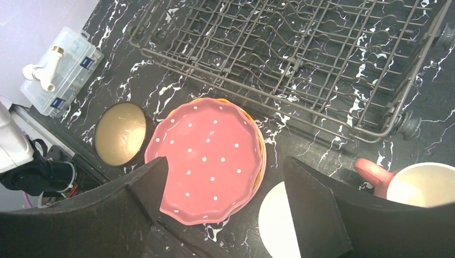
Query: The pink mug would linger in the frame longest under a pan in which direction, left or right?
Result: right
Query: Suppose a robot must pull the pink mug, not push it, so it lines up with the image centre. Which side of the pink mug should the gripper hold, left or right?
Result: left
